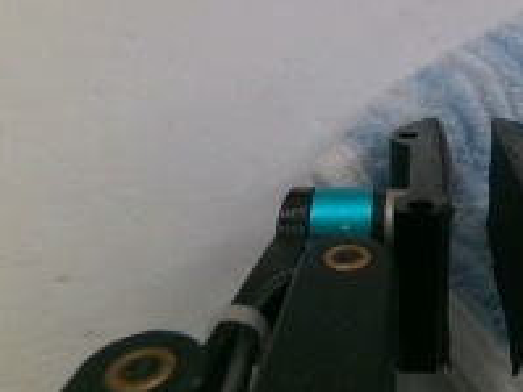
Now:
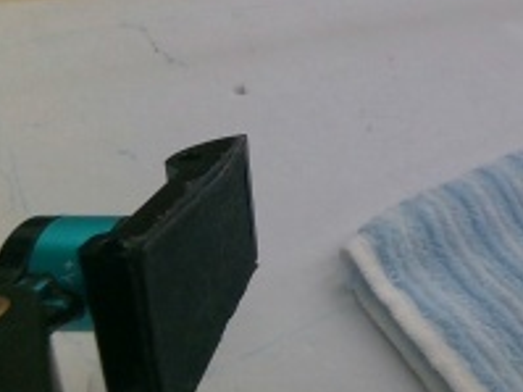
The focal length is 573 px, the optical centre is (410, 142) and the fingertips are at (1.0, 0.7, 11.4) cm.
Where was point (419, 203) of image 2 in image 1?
[448, 74]
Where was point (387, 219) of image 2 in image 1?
[393, 109]
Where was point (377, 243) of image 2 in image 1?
[366, 153]
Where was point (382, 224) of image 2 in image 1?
[382, 119]
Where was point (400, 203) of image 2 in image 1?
[417, 76]
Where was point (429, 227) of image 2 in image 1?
[465, 117]
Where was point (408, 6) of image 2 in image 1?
out of view
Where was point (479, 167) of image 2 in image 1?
out of view
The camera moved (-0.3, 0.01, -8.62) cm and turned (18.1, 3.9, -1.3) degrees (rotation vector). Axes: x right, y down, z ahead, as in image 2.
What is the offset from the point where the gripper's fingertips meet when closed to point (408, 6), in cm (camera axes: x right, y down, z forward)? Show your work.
In image 1: out of view, so can't triangulate
Estimated depth ≈ 35.5 cm
Right of the camera = (x - centre x) · depth / focal length = (408 - 410) · 35.5 / 573 = -0.1 cm
Down from the camera = (y - centre y) · depth / focal length = (6 - 142) · 35.5 / 573 = -8.4 cm
Offset = (right, down, depth) - fingertips = (-0.1, -8.4, 35.5) - (1.0, 0.7, 11.4) = (-1.1, -9.1, 24.1) cm
Would closing now pinch that exact spot? no
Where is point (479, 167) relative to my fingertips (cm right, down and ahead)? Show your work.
In image 1: out of view, so can't triangulate
Estimated depth ≈ 23.5 cm
Right of the camera = (x - centre x) · depth / focal length = (479 - 410) · 23.5 / 573 = 2.8 cm
Down from the camera = (y - centre y) · depth / focal length = (167 - 142) · 23.5 / 573 = 1.0 cm
Offset = (right, down, depth) - fingertips = (2.8, 1.0, 23.5) - (1.0, 0.7, 11.4) = (1.8, 0.3, 12.1) cm
Would closing now pinch that exact spot? no
